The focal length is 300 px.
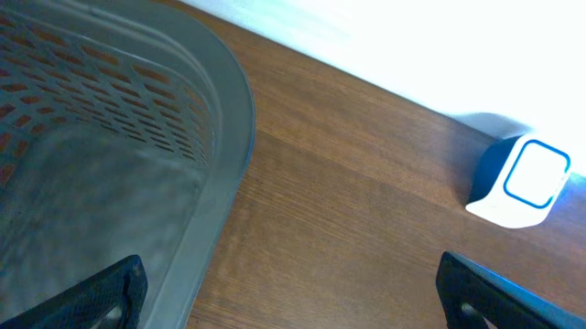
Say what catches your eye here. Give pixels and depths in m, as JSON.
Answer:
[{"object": "basket", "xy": [224, 109], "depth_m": 0.161}]

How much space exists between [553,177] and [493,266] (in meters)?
0.155

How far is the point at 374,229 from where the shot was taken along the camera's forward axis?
441 mm

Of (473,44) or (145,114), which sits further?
(473,44)

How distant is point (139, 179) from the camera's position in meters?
0.389

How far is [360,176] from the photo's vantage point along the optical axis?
45.5 cm

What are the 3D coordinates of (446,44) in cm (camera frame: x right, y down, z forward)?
(19.4, -15.5, 37.5)

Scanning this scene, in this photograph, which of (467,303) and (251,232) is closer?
(467,303)

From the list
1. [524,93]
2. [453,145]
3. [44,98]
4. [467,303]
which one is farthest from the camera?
[453,145]

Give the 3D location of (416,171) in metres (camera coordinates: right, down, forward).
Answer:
(0.193, 0.009, 0.469)

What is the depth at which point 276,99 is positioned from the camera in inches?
18.25

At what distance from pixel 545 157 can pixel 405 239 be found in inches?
8.75

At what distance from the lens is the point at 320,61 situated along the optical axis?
48.9 centimetres

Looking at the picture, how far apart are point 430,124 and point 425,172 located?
83 millimetres

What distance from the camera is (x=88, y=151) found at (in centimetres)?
38.7

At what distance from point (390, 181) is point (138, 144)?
0.365m

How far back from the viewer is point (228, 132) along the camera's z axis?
15.9 cm

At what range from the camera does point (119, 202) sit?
14.98 inches
